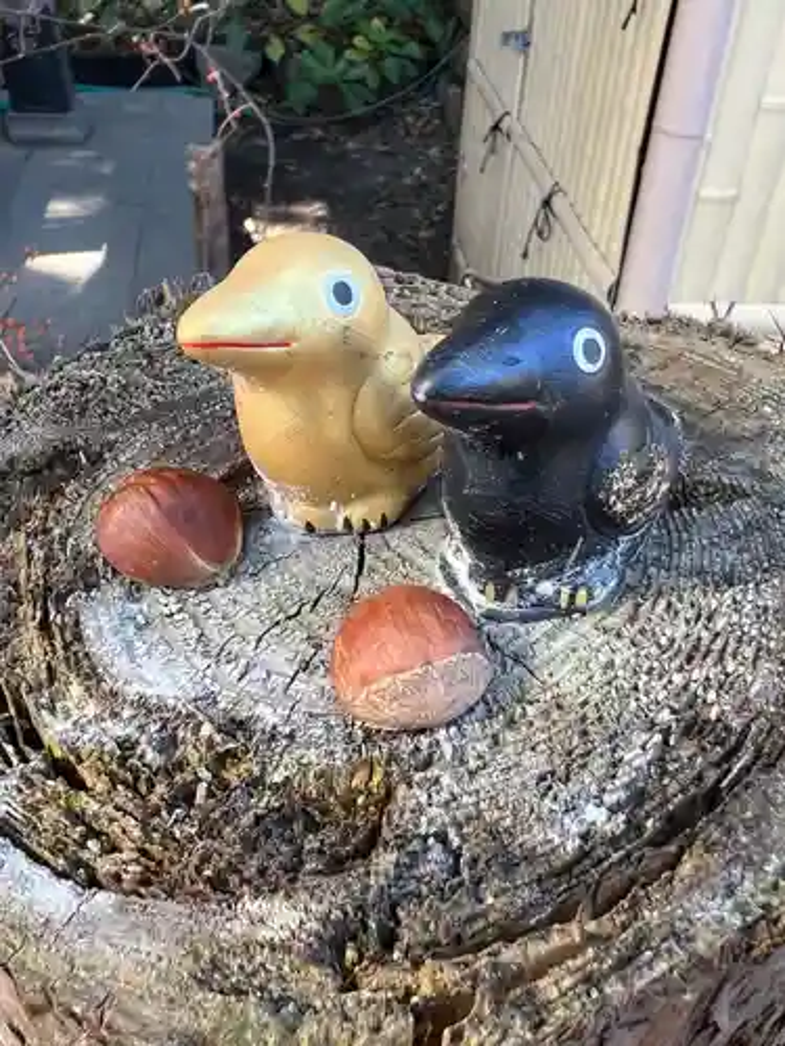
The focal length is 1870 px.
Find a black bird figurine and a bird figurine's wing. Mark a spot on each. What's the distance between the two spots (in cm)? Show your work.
Black bird figurine: at (543, 450), depth ~ 37.9 cm
Bird figurine's wing: at (394, 404), depth ~ 39.8 cm
Offset across the image ~ 3.2 cm
Depth offset = 39.8 - 37.9 = 1.9 cm
Total distance = sqrt(offset across the image**2 + depth offset**2) = sqrt(3.2**2 + 1.9**2) = 3.7 cm
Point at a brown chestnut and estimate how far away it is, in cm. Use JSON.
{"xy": [409, 660], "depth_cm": 37.4}
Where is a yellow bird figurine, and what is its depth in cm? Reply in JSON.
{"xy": [319, 381], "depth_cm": 39.2}
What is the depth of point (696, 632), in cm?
40.6
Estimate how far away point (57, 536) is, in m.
0.434
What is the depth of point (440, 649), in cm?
37.6
